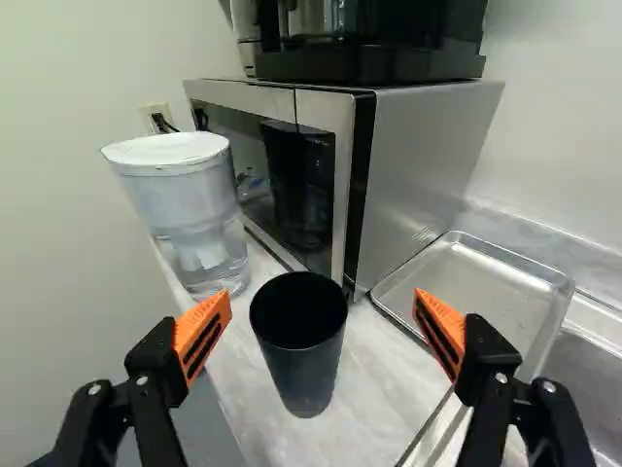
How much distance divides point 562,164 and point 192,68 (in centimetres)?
89.5

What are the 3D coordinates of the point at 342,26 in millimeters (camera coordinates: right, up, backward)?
(31, 301, -312)

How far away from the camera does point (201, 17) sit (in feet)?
1.922

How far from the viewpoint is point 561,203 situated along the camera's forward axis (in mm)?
429

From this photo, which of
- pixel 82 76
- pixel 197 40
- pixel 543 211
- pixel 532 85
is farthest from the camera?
pixel 197 40

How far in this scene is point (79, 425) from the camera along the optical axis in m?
0.084

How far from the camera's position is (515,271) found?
0.463 meters

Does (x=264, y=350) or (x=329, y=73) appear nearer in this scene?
(x=264, y=350)

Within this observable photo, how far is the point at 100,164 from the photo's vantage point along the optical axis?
0.593 metres

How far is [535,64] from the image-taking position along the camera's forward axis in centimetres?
38.0

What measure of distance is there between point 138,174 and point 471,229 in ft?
2.071

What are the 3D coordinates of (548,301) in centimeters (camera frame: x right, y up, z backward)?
(40.5, -10.0, -39.9)

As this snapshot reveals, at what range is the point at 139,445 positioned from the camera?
80 millimetres

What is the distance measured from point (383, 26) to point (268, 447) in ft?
1.744

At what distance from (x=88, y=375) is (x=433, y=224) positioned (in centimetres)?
123.6

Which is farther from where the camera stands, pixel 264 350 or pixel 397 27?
pixel 397 27

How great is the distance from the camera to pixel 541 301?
40.1 cm

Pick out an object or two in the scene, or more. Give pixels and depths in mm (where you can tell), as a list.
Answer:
- water pitcher [194, 214]
- upright cup [306, 365]: 190 mm
- shallow metal tray [476, 282]: 445 mm
- microwave [418, 156]: 297 mm
